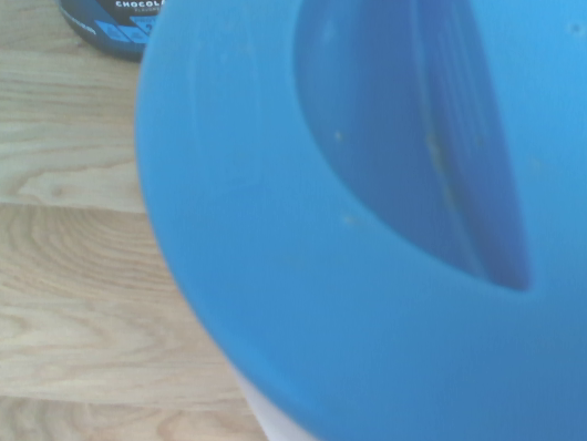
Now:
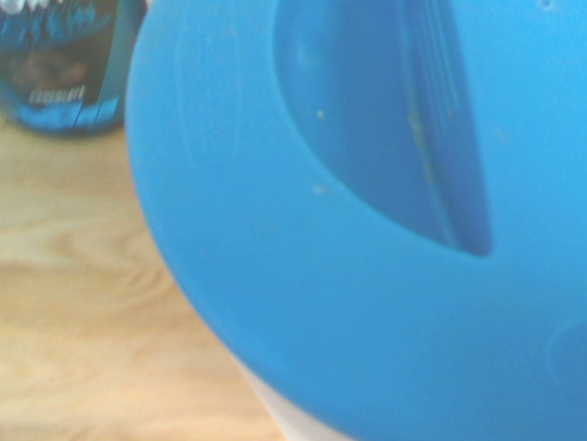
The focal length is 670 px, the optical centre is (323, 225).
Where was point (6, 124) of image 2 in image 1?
[80, 45]
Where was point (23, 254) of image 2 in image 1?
[103, 198]
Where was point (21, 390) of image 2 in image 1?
[102, 362]
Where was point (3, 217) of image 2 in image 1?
[79, 154]
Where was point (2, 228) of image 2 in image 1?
[78, 167]
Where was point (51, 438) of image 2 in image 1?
[139, 422]
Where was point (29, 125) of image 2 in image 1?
[109, 44]
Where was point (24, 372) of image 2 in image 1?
[106, 340]
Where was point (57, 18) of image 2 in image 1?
out of view
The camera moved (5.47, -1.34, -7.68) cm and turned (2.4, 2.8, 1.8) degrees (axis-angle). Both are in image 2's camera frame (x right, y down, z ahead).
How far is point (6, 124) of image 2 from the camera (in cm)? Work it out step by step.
In image 1: (80, 45)
Lens distortion: small
With the camera's turn undone = (80, 45) rotated by (-2.4, -2.8, -1.8) degrees = (40, 80)
Disparity in y = 80 - 124 = -44 px
Pixels from centre = 80 - 225 = -145 px
Depth = (focal length * move down - pixels from centre * move ahead) / disparity = (670 * (-1.34) - (-145) * (-7.68)) / (-44) = (-897.8 - 1113.6) / (-44) = -2011.4 / (-44) = 45.7 cm
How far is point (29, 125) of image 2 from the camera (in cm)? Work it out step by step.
In image 1: (109, 44)
Lens distortion: small
With the camera's turn undone = (109, 44) rotated by (-2.4, -2.8, -1.8) degrees = (70, 78)
Disparity in y = 78 - 125 = -47 px
Pixels from centre = 78 - 225 = -147 px
Depth = (focal length * move down - pixels from centre * move ahead) / disparity = (670 * (-1.34) - (-147) * (-7.68)) / (-47) = (-897.8 - 1128.96) / (-47) = -2026.76 / (-47) = 43.1 cm
